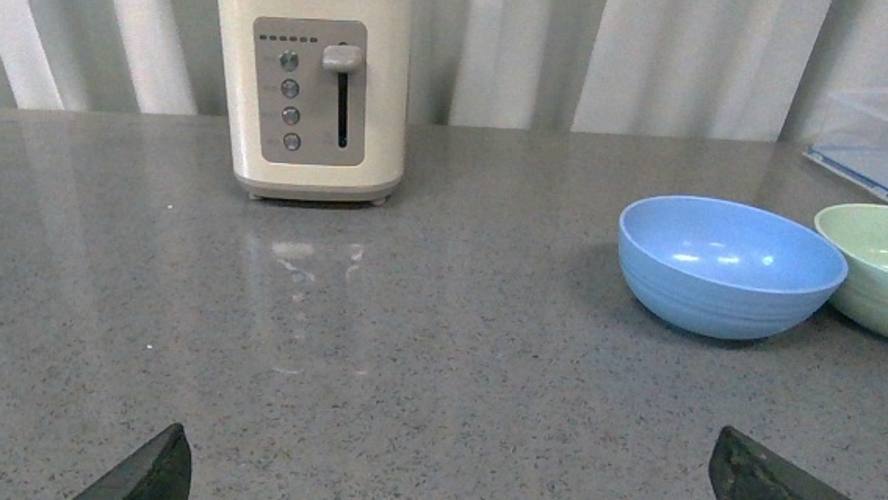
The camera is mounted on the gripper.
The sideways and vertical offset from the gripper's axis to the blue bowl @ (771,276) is 25.2 centimeters right and 11.7 centimeters down.
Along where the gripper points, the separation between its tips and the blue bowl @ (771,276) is 29.8 centimeters.
